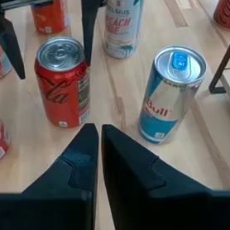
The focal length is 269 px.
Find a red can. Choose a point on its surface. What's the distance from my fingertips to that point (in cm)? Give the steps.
Where the fingertips would meet: at (105, 139), depth ≈ 10.9 cm
Red can: at (62, 81), depth ≈ 29.7 cm
Forward = object depth - fingertip depth = 29.7 - 10.9 = 18.8 cm
Right of the fingertips ≈ -2.9 cm
Down from the fingertips ≈ -3.2 cm
Straight-line distance = sqrt(forward^2 + right^2 + down^2) = sqrt(18.8^2 + (-2.9)^2 + (-3.2)^2) = 19.3 cm
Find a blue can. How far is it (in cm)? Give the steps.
Position in the image: (168, 94)
Edge pixels: (147, 87), (191, 102)
Size in pixels = sqrt((191 - 147)^2 + (102 - 87)^2) = 46 px
Actual size ≈ 4.8 cm
Distance = focal length * actual size / size in pixels = 269 * 4.8 / 46 = 28.1 cm
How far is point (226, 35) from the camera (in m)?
0.480
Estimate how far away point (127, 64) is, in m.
0.449
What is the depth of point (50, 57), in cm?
30.1
